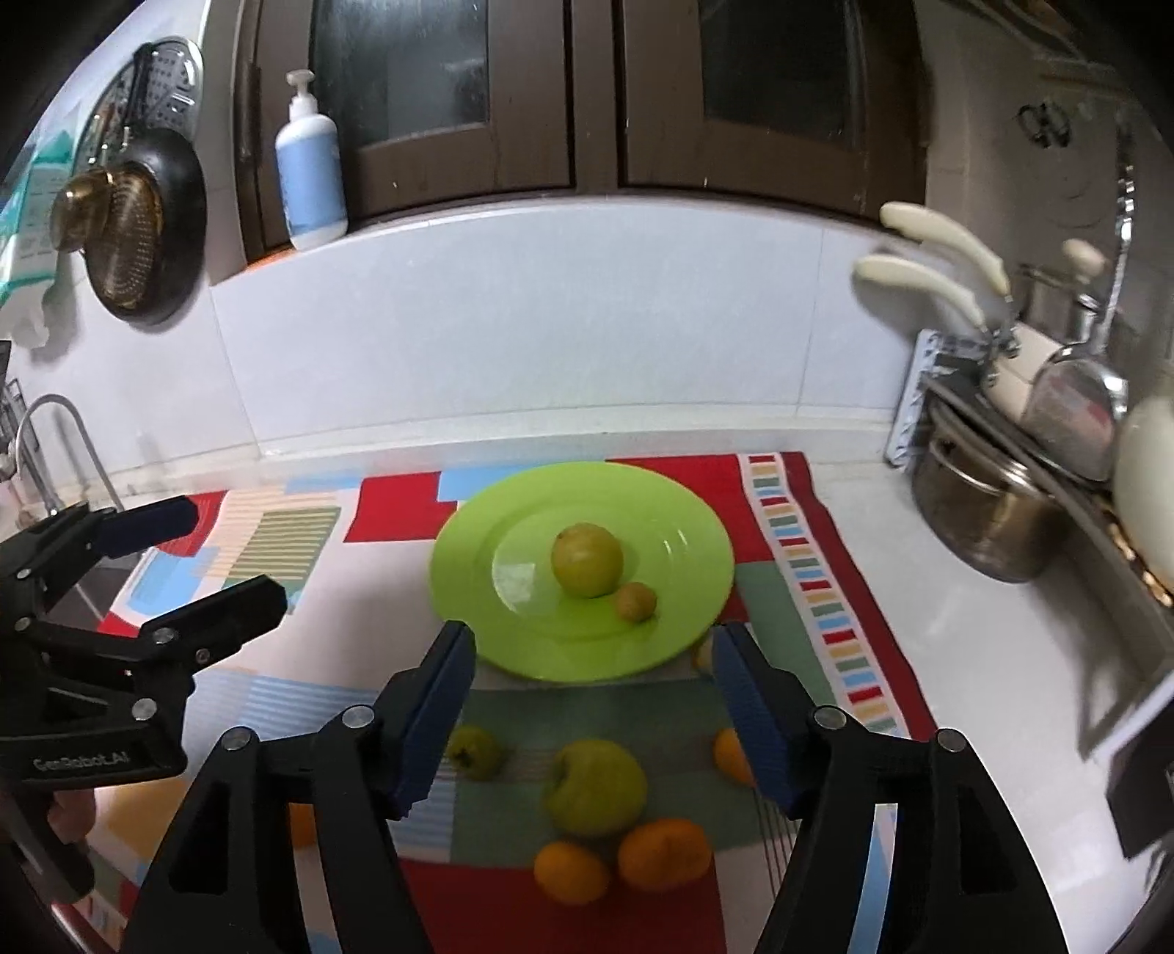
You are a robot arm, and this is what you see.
Suppose the image is mirrored top-to-bottom; is the small brownish fruit at (634, 602) then positioned higher in it than the green apple at (594, 787)?
(A) no
(B) yes
Answer: A
Which would use up more space in a suitcase: the green apple at (594, 787) or the lime plate at (677, 527)?
(A) the green apple
(B) the lime plate
Answer: B
If they were matching objects, which would take up more pixels in this wrist-camera shot, the small brownish fruit at (634, 602) or the green apple at (594, 787)?
(A) the green apple
(B) the small brownish fruit
Answer: A
